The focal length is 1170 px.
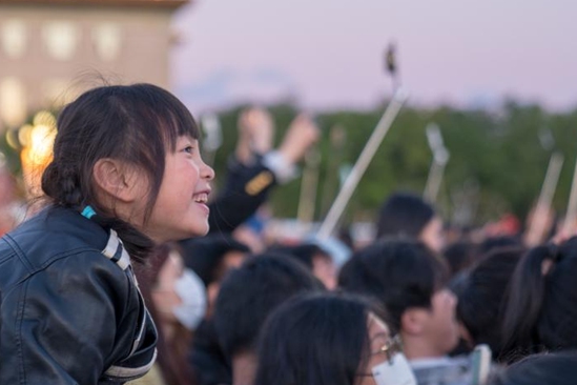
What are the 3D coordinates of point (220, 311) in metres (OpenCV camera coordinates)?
(-0.25, 0.43, 4.22)

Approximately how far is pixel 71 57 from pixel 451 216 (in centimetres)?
3086

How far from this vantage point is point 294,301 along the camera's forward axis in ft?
11.0

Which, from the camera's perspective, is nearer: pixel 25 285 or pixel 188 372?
pixel 25 285

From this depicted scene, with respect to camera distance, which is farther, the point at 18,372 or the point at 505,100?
the point at 505,100

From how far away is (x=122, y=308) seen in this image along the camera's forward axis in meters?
2.47

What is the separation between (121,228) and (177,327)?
3.22 meters

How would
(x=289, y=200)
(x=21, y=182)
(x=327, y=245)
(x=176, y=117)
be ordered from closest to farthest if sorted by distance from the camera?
(x=176, y=117) → (x=21, y=182) → (x=327, y=245) → (x=289, y=200)

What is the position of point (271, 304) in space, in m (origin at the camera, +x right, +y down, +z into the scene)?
(-0.06, 0.40, 4.15)

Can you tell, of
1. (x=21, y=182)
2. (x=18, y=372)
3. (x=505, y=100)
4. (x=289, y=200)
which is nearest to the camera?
(x=18, y=372)

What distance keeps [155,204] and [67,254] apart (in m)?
0.34

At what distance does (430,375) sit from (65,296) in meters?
2.11

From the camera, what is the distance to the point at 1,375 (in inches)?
91.1

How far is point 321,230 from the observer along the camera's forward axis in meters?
8.02

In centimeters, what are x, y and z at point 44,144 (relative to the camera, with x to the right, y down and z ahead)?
(-67, -13, 320)

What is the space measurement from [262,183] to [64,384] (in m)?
2.87

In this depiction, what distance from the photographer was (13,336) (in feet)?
7.57

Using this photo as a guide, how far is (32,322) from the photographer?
7.61 feet

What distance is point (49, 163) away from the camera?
276cm

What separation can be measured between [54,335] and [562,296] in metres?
1.83

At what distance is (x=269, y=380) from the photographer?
10.6 feet

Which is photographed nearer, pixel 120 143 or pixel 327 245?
pixel 120 143

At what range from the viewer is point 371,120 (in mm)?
50635
